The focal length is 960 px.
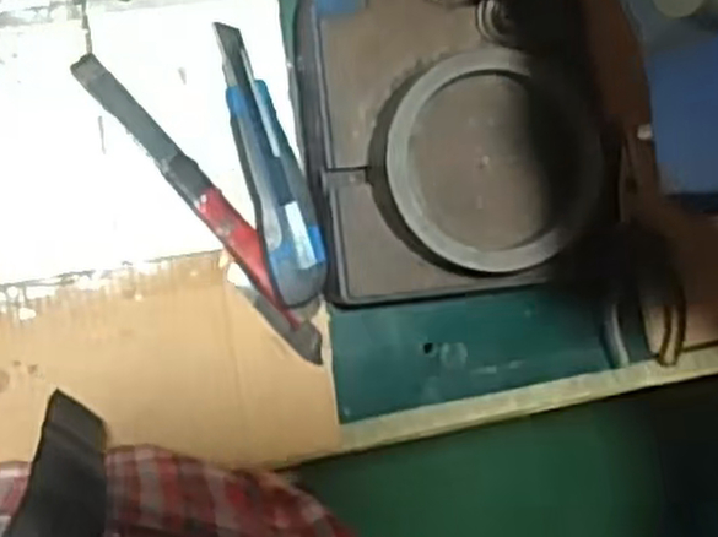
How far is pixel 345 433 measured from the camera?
631 millimetres

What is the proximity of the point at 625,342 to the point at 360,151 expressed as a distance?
9.24 inches

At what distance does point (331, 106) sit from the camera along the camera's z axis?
0.576m

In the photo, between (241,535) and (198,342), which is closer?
(241,535)

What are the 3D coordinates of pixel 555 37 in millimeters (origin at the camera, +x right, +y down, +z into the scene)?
(109, -133, 565)

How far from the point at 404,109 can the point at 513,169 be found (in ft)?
0.263

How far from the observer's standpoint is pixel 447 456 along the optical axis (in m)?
1.411

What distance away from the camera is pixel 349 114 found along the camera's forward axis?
0.577 meters

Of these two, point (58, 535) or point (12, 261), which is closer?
point (58, 535)

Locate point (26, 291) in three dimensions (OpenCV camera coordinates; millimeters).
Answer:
(-203, 15, 565)

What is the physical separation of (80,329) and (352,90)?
22.1 centimetres

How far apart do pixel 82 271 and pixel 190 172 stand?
9.1cm

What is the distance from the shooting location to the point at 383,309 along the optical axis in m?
0.632

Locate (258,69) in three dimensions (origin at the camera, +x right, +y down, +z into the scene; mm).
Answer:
(-64, -128, 603)

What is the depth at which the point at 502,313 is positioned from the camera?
0.660m

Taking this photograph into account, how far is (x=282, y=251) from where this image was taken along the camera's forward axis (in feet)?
1.919

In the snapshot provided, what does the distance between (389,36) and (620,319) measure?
0.820ft

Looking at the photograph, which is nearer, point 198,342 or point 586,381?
point 198,342

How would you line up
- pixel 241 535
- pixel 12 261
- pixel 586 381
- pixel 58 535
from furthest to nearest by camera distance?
1. pixel 586 381
2. pixel 12 261
3. pixel 241 535
4. pixel 58 535

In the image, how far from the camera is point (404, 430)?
2.104 feet

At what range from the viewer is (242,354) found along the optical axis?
60.6cm

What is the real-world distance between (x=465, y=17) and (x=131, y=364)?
296mm

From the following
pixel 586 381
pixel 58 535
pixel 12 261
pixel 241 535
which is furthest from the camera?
pixel 586 381
